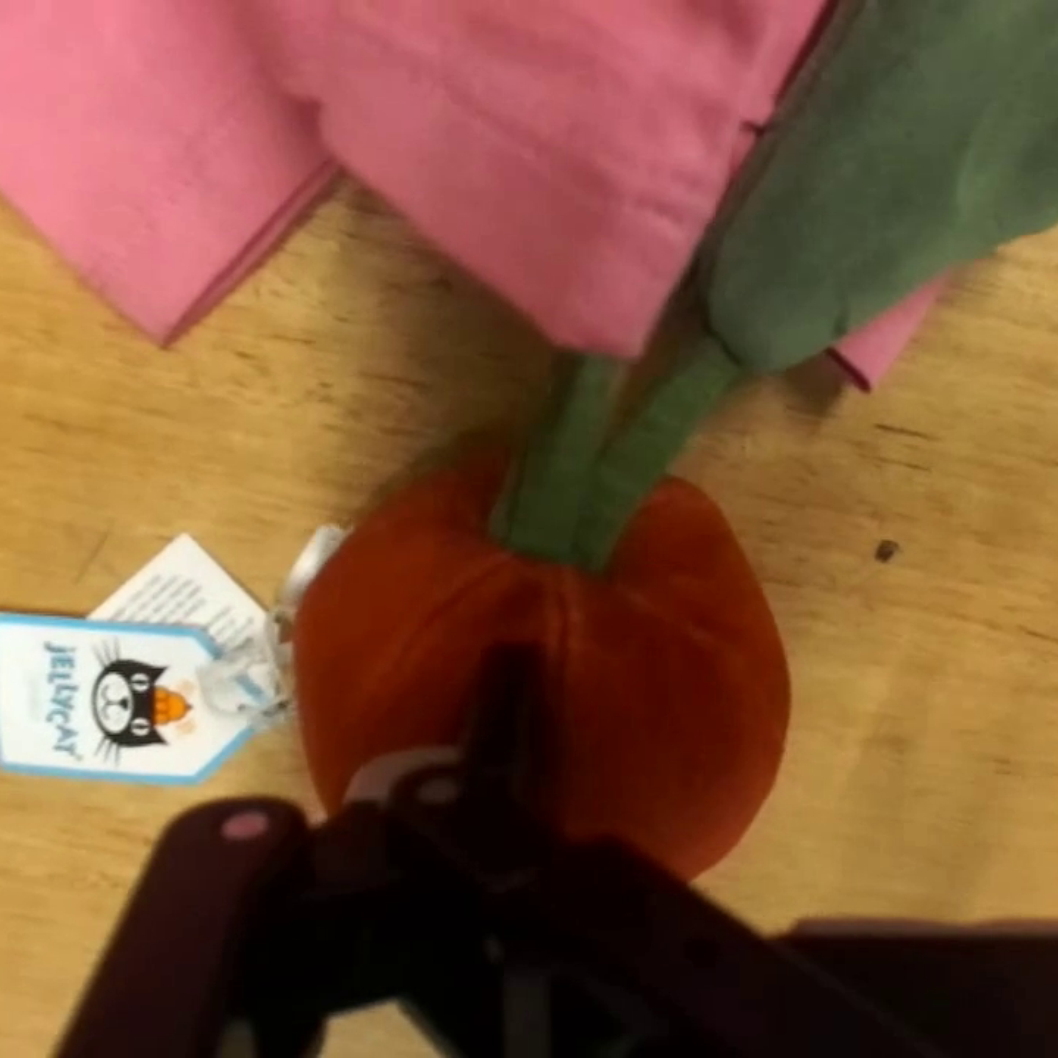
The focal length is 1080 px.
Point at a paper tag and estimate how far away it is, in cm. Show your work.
Pixel: (96, 717)
Opposite edges: (110, 778), (121, 624)
Apparent size = sqrt((121 - 110)^2 + (778 - 624)^2) = 154 px
Actual size: about 3.2 cm
Depth = focal length * actual size / apparent size = 1080 * 3.2 / 154 = 22.4 cm
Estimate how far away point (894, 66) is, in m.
0.14
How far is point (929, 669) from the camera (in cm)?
22.3
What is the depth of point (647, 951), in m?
0.08
